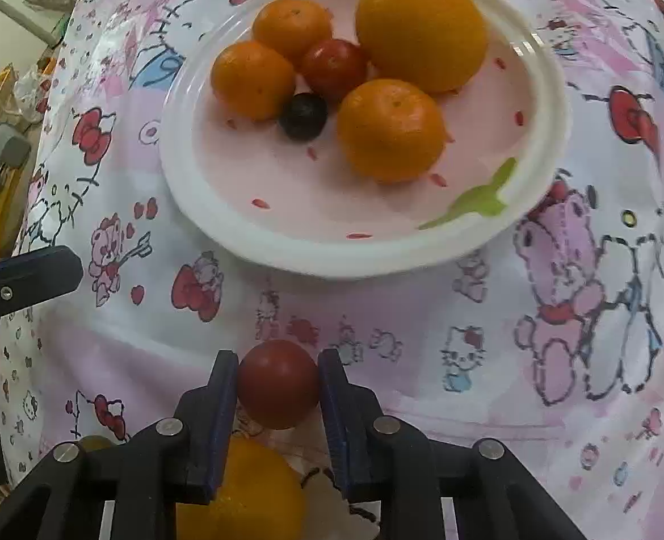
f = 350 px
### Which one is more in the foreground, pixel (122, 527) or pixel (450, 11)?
pixel (122, 527)

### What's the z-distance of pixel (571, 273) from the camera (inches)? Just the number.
4.4

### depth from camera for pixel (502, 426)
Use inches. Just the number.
4.2

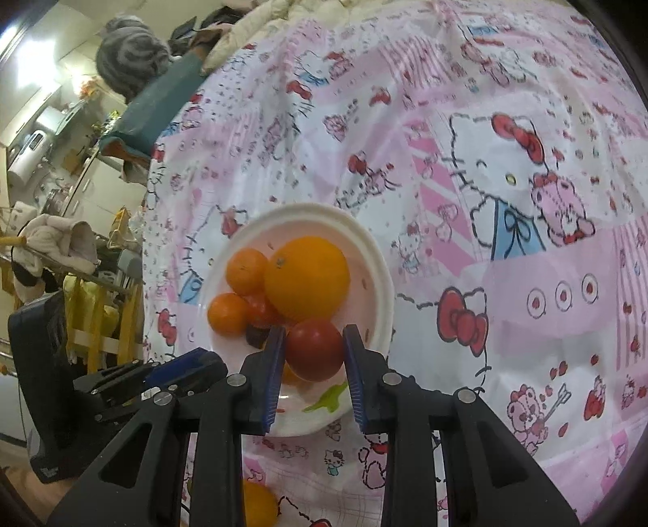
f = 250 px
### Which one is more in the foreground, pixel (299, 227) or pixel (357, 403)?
pixel (357, 403)

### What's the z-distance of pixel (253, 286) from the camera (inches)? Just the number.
8.6

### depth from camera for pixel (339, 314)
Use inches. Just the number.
7.4

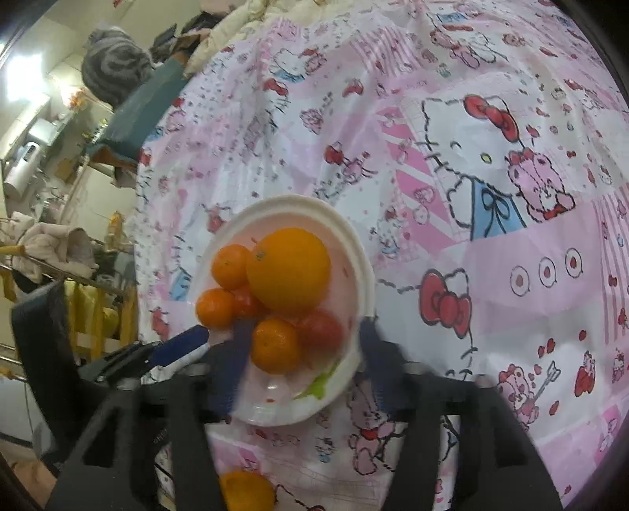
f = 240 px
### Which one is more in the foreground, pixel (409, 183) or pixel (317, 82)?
pixel (409, 183)

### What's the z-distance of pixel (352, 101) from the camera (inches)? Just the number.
8.0

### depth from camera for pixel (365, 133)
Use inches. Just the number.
8.1

